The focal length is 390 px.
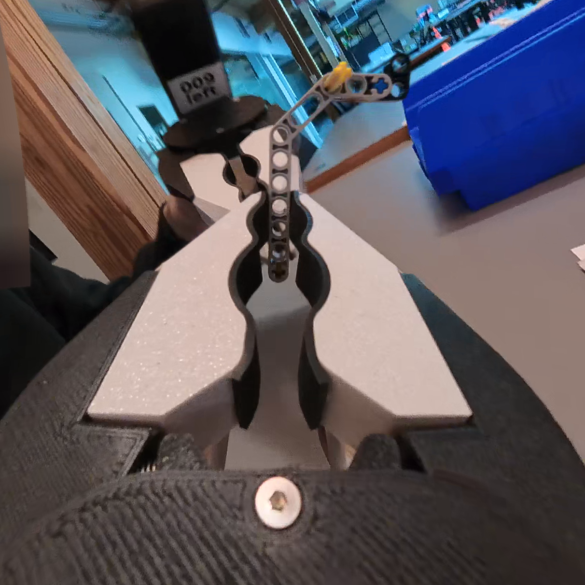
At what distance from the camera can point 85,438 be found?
6.4 centimetres

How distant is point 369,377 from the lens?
73 millimetres

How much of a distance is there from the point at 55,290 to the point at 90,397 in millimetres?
395

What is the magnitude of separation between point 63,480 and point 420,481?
0.050 metres

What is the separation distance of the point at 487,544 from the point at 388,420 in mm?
20

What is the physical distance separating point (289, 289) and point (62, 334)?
235 mm

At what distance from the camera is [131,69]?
4367 mm

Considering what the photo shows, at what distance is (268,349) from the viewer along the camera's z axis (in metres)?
0.341

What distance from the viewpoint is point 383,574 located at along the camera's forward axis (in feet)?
0.164

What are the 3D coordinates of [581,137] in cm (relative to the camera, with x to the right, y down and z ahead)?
(21.7, -11.9, 28.4)

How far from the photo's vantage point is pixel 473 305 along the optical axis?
0.797 ft

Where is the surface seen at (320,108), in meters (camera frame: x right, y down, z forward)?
(0.009, -0.059, 0.115)

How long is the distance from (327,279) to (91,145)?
0.886 m

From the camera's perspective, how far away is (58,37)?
133.85 inches

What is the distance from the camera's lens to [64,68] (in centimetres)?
78.6

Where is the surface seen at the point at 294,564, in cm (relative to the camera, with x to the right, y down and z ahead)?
(0.0, 3.0, 5.0)

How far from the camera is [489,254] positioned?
27.4 cm

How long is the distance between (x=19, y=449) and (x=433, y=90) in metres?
0.517
